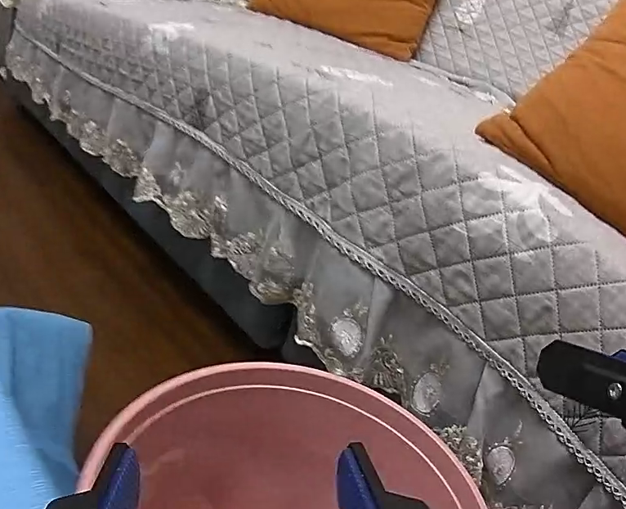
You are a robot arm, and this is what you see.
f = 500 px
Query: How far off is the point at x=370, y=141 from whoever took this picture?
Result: I'd say 49.2 cm.
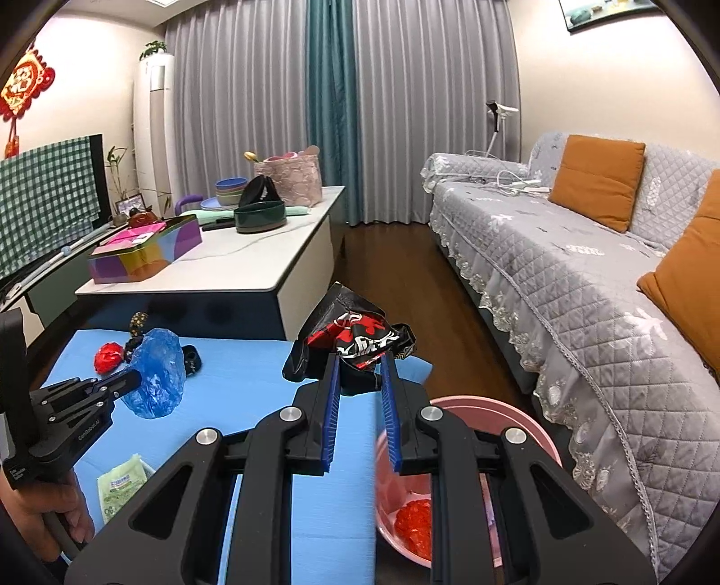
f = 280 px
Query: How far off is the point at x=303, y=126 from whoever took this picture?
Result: I'd say 180.5 cm.
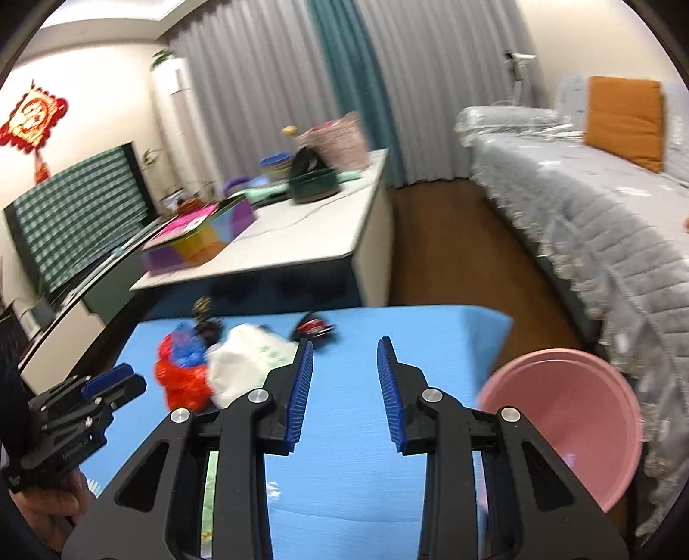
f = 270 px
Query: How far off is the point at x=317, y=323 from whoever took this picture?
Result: I'd say 36.4 cm.
